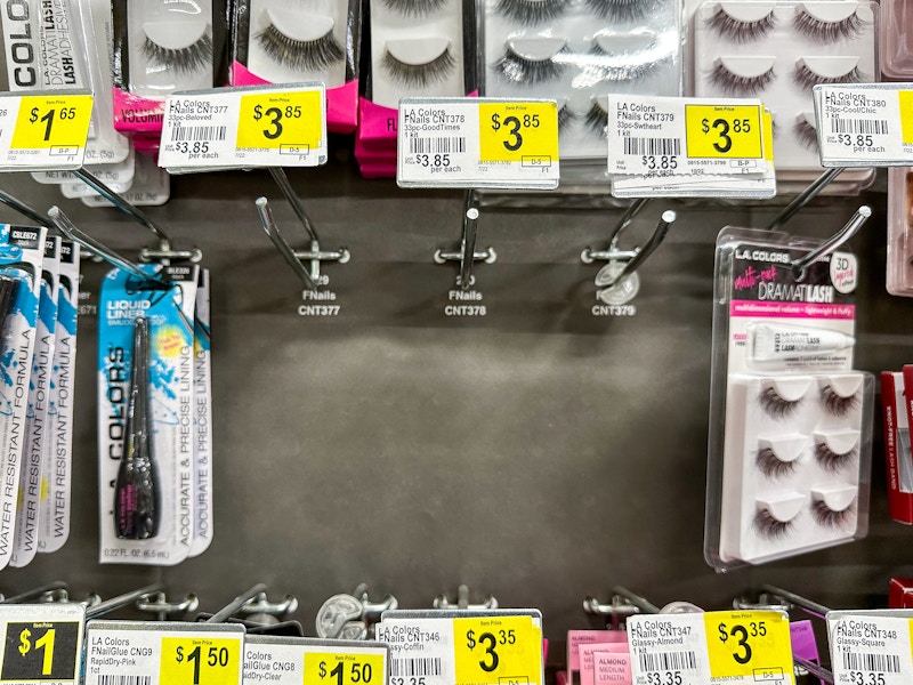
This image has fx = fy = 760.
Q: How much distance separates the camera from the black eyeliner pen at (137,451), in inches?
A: Approximately 14.4 in.
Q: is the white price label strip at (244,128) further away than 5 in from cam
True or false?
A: true
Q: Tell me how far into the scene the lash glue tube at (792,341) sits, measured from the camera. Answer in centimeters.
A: Roughly 37.3 cm from the viewpoint.
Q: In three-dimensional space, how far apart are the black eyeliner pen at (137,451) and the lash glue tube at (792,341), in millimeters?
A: 321 mm or so.
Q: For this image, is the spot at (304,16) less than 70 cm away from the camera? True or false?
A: true
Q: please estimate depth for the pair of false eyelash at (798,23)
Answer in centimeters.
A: It's roughly 37.2 cm from the lens.
